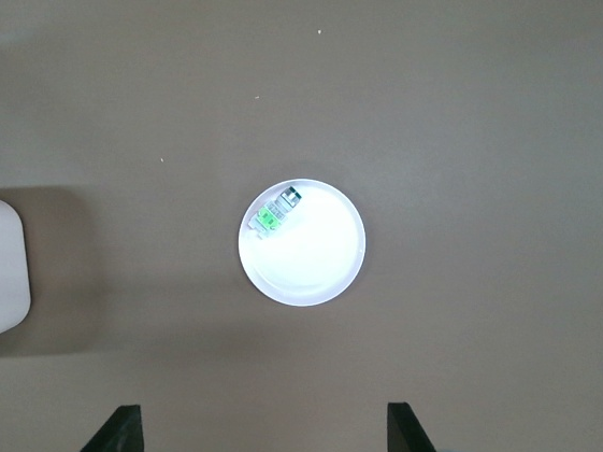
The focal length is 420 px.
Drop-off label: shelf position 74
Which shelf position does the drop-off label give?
shelf position 74
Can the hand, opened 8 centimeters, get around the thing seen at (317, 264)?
no
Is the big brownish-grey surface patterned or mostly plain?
mostly plain
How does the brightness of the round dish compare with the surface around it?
The dish looks very bright, almost washed out, while the surface around it is duller.
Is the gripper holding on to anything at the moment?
No, the dark jaws at the bottom edge are apart with nothing between them.
